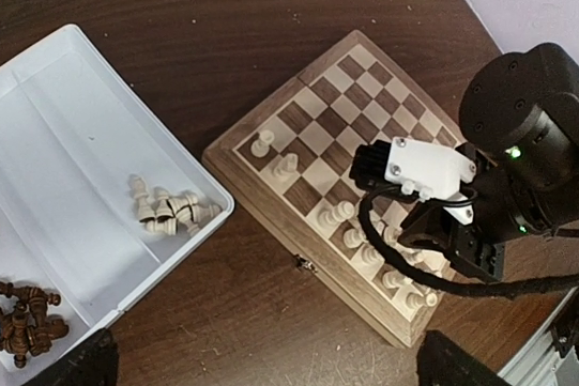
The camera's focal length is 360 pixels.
- How far should the end effector advance along its axis to be level with the white tray at column 35, row 152? A rough figure will do. Say it as you would aloud.
- Twenty-two centimetres
- how far left-right is the white tray at column 35, row 152 relative to the hand
A rough figure will do. Say it as you would aloud.
- Twenty-three centimetres left
- Forward gap along the gripper's axis between gripper tips and the chessboard at column 352, row 98? A rough figure will do. Say it as you would aloud.
- Thirty-four centimetres
- Is the chessboard at column 352, row 98 positioned to the left or right of the gripper in this frame?
- Right
